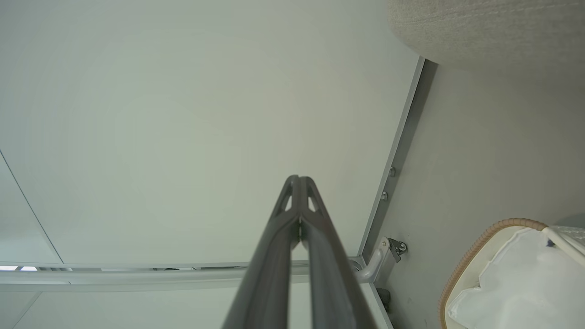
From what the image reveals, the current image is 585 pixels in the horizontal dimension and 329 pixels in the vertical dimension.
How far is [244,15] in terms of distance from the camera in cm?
52.0

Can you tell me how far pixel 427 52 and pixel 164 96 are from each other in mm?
587

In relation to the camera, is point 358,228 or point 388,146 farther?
point 358,228

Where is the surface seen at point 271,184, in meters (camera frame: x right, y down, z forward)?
(-0.066, 0.069, 0.743)

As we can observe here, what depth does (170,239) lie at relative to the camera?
0.794 m

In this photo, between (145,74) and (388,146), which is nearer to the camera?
(145,74)

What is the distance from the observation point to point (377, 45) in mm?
575

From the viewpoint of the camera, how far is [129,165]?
0.643m

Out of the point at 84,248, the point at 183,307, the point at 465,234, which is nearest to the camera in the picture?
the point at 465,234

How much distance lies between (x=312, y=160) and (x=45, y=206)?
0.857 metres

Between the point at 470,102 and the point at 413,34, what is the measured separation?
37.4 centimetres

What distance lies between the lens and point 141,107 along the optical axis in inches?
22.72

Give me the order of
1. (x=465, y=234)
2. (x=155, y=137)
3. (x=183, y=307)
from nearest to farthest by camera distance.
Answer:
(x=465, y=234) < (x=155, y=137) < (x=183, y=307)

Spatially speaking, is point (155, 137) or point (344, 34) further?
point (155, 137)

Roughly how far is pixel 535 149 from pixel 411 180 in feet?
1.196

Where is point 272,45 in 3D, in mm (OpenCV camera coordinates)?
(-47, -297, 556)

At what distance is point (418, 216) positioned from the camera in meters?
0.701

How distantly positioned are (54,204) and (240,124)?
0.642 metres

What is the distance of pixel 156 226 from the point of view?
0.759 meters

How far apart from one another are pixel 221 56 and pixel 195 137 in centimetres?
23.2

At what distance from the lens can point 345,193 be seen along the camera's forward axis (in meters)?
0.793

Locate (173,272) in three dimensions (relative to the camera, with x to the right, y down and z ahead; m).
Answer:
(-0.414, 0.381, 0.772)

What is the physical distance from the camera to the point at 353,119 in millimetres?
667
